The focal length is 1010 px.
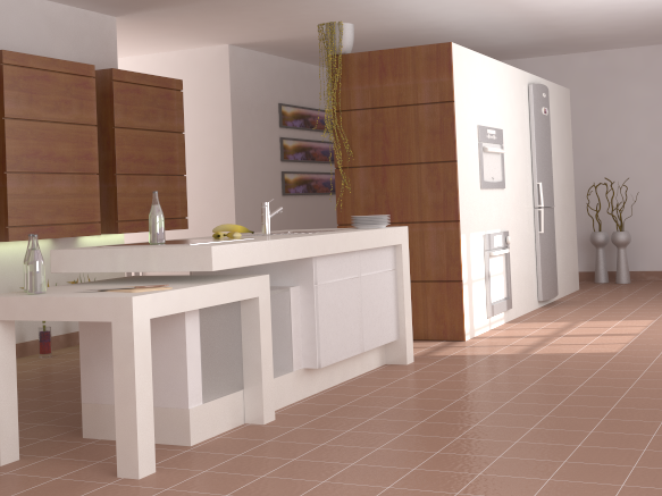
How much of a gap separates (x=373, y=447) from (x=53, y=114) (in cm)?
375

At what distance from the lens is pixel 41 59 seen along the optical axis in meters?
6.54

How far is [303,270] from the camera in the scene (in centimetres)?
496

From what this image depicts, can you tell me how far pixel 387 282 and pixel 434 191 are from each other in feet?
4.05

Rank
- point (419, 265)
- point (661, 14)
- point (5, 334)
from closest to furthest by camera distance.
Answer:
point (5, 334), point (419, 265), point (661, 14)

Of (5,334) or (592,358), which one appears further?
(592,358)

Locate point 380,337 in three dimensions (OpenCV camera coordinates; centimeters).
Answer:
(28, 49, 564)

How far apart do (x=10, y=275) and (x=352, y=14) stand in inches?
134

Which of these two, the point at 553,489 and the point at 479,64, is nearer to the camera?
the point at 553,489

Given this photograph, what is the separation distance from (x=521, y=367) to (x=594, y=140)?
19.3 ft

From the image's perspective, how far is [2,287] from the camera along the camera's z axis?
6732 mm

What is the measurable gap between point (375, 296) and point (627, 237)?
5.64 metres

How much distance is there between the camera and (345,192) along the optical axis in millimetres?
7054

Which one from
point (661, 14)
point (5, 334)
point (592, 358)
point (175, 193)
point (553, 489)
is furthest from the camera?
point (661, 14)

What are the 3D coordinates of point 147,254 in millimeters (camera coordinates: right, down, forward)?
(-754, 26, 4139)

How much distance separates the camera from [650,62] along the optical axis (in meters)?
10.6

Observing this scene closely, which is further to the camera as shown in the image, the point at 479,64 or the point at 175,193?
the point at 175,193

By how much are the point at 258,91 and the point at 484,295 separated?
12.3 feet

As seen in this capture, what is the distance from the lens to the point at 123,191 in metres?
7.31

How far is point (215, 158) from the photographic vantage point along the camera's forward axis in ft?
31.2

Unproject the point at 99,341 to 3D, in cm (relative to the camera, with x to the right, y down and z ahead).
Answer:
(-97, 39, 426)

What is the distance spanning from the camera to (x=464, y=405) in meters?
4.66

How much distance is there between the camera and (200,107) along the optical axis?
9544 millimetres
